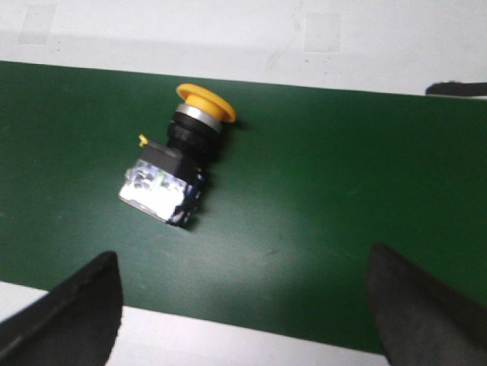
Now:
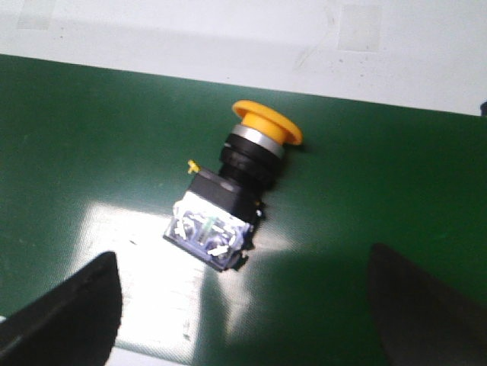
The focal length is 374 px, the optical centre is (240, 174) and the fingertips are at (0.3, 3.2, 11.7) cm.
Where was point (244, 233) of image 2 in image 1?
[184, 191]
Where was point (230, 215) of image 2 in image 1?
[174, 177]
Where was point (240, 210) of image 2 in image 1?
[182, 173]
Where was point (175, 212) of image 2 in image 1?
[128, 177]
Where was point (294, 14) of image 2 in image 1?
[264, 23]
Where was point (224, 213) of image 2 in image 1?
[168, 176]
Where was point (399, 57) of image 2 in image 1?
[358, 57]
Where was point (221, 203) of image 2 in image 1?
[165, 167]
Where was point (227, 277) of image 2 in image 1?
[176, 233]
